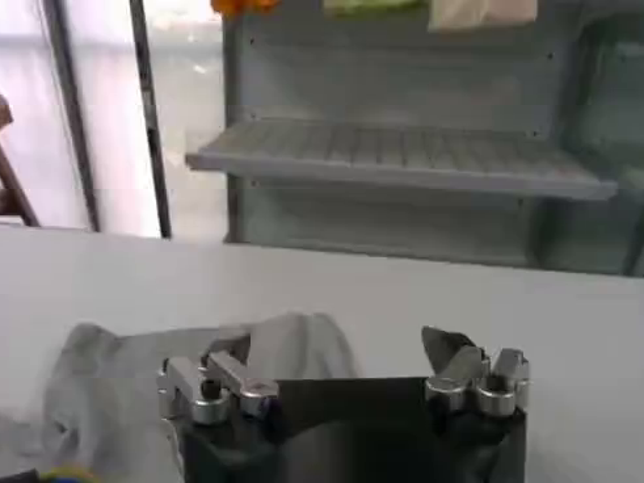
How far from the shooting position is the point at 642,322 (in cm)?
32.8

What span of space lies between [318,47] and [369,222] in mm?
513

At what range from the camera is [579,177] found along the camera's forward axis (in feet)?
2.959

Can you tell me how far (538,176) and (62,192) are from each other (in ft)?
5.752

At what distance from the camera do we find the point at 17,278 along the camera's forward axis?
35.5 cm

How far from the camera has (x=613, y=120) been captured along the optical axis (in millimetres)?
925

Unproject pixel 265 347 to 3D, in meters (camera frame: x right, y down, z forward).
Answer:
(-0.037, 0.070, 0.288)

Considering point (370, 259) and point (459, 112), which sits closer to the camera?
point (370, 259)

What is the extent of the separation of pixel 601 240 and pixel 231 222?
3.373 ft

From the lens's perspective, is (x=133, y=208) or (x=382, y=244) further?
(x=133, y=208)

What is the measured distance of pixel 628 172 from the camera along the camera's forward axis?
84.6cm

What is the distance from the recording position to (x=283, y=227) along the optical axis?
138.5 centimetres

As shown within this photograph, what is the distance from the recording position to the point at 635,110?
840 mm

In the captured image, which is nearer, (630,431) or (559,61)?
(630,431)

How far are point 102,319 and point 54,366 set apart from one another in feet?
0.167

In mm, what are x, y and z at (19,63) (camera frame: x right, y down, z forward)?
(-1103, -646, 1596)

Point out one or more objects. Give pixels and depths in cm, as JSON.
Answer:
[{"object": "grey fabric", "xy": [102, 382], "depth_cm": 25.5}]

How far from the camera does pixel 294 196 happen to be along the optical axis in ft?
4.384
